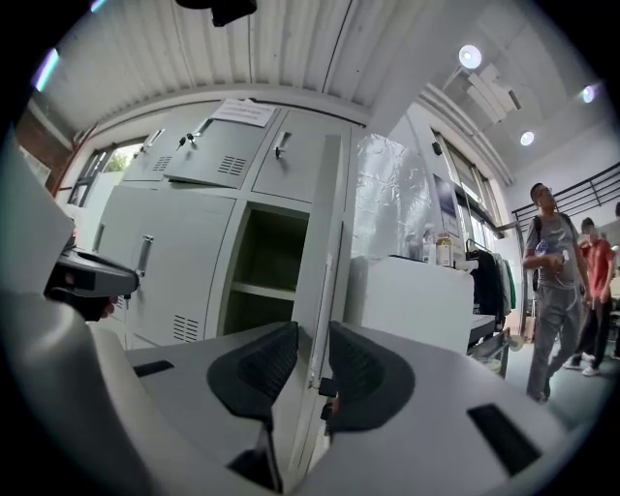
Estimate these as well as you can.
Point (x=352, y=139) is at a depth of 18.9 inches.
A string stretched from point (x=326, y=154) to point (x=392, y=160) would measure 26.7 inches.
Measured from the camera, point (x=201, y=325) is 10.7 inches away.
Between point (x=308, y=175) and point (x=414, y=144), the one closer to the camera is point (x=308, y=175).
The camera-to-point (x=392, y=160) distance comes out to 23.6 inches.
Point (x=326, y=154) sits 5.5 inches from the camera.
